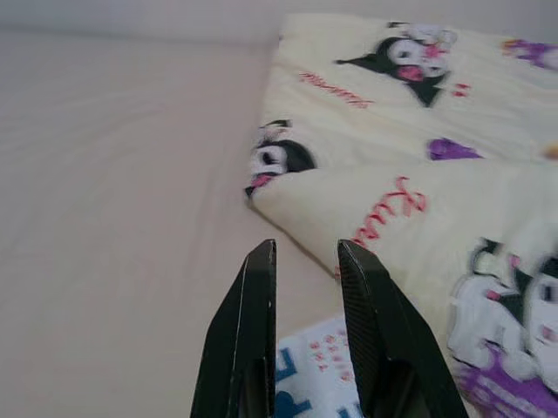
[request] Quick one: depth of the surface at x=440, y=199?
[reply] That's 38.6 centimetres.
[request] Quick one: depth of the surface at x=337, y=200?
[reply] That's 41.1 centimetres.
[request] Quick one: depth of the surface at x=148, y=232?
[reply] That's 47.2 centimetres.
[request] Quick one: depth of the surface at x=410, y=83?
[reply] That's 65.6 centimetres.
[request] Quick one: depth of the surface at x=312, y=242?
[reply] That's 43.1 centimetres.
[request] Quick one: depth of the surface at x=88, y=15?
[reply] That's 85.5 centimetres.
